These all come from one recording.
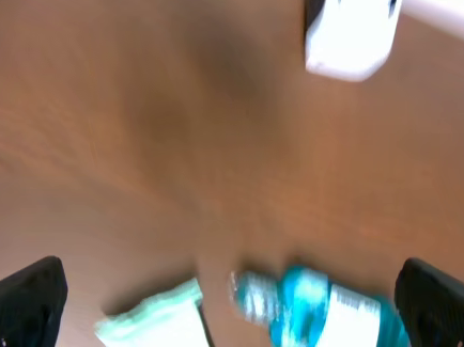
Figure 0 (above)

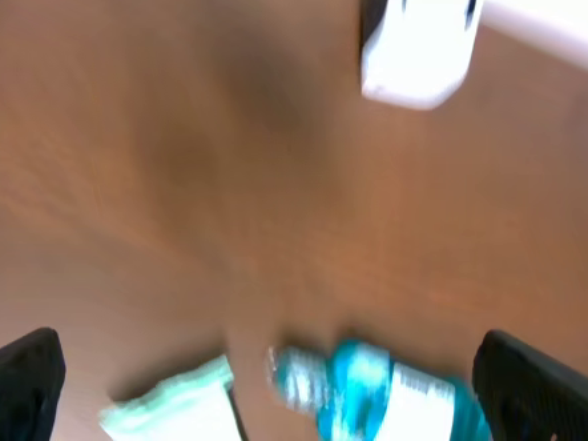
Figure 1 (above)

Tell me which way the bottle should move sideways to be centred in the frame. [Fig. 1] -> left
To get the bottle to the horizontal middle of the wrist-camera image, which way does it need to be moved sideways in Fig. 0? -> left
